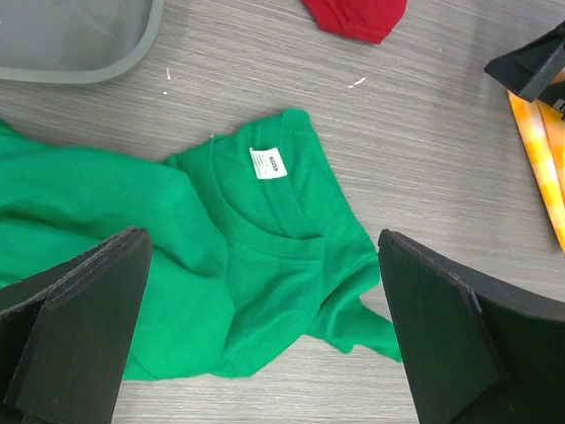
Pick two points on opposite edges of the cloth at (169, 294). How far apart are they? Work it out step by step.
Physical size: about 17.5 cm
Edges: (165, 378), (178, 156)
Size in pixels = sqrt((178 - 165)^2 + (378 - 156)^2) = 222 px
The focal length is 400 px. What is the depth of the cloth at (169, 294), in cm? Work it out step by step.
Depth = focal length * physical size / size in pixels = 400 * 17.5 / 222 = 31.5 cm
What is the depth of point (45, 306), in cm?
7.9
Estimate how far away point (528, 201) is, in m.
0.46
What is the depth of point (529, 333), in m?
0.06
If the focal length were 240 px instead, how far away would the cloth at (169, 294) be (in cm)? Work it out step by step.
Depth = focal length * physical size / size in pixels = 240 * 17.5 / 222 = 18.9 cm
